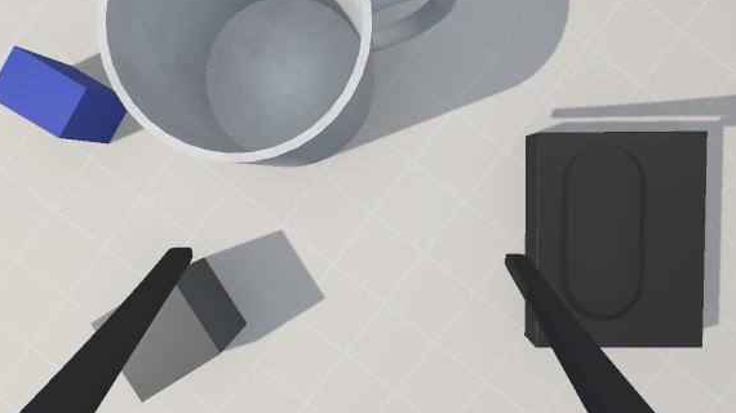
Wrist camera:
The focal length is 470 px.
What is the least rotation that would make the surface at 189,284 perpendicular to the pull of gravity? 90 degrees
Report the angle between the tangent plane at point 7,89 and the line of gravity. 90 degrees
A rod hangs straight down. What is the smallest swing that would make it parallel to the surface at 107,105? 0 degrees
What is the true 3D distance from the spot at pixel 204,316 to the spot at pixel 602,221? 19.0 centimeters
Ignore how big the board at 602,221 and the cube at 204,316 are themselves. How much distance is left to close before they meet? 14.3 centimeters
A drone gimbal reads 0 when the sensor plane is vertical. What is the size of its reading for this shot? 86 degrees
